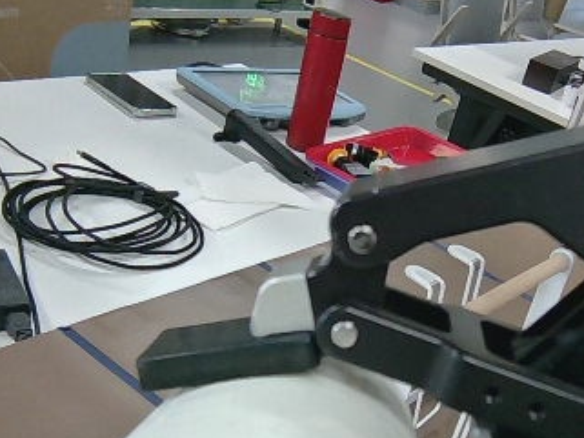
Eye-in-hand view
### At what distance from the camera does the spot at [473, 191] appear? Give it in mm. Just the number.
158

### Looking at this photo, what's the depth of the spot at [532, 357]? Give it in mm. Just the number.
170

### distance from the spot at [530, 362] to the spot at [95, 211]? Give it in mm. Just the number.
948

### How far is the spot at [135, 131] to the spot at [473, 191]? Give it in mm. Just the number.
1199

